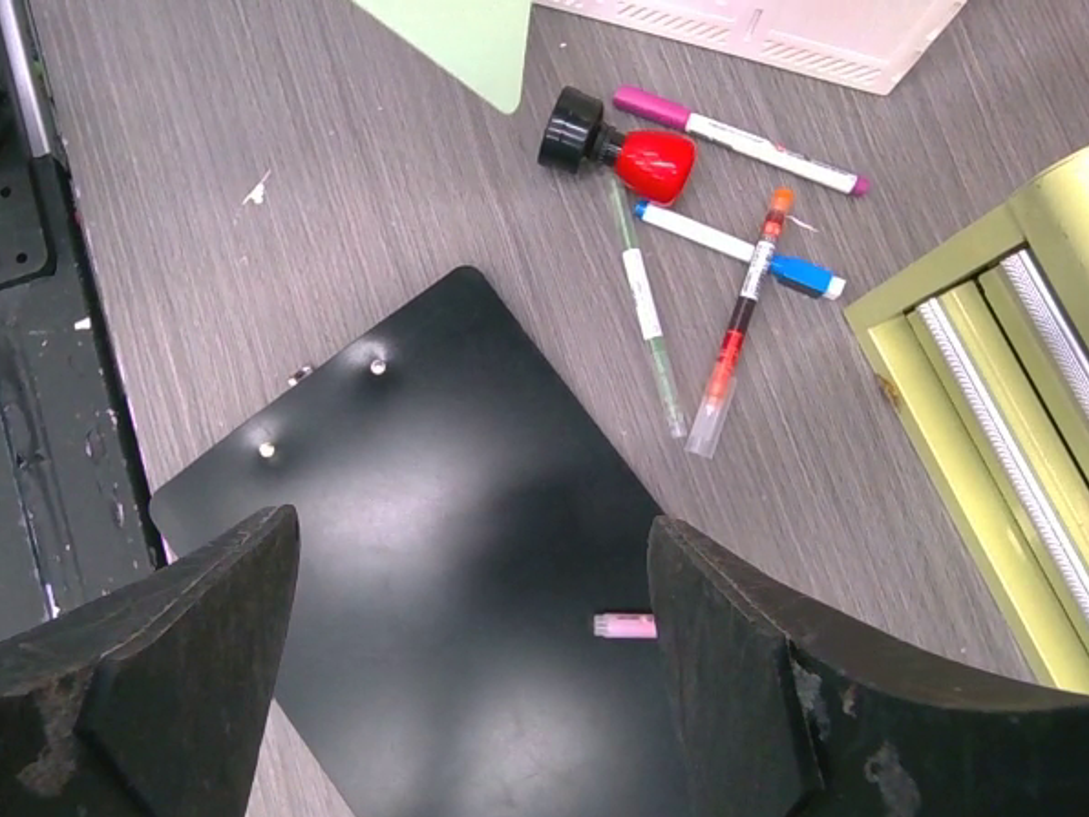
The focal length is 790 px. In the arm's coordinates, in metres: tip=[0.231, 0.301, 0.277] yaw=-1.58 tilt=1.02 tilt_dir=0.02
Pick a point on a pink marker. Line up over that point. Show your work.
Pink marker: pixel (636, 101)
Spot straight below the gripper: (496, 545)
Error right in the image: about 0.075 m
Error up in the image: about 0.237 m
Image right, in the arm's axes = (cos(yaw), sin(yaw)) = (cos(-1.58), sin(-1.58)) = (-0.009, -1.000)
Image up, in the arm's axes = (-sin(yaw), cos(yaw)) = (1.000, -0.009)
Move = error right * image right + error up * image up = 0.075 * (-0.009, -1.000) + 0.237 * (1.000, -0.009) = (0.236, -0.077) m
Goal = tip + move = (0.231, 0.301) + (0.236, -0.077) = (0.467, 0.224) m
Distance to move = sqrt(0.236^2 + (-0.077)^2) = 0.248 m
Lined up to begin with (within 0.02 m)? 0.248 >= 0.02, so no
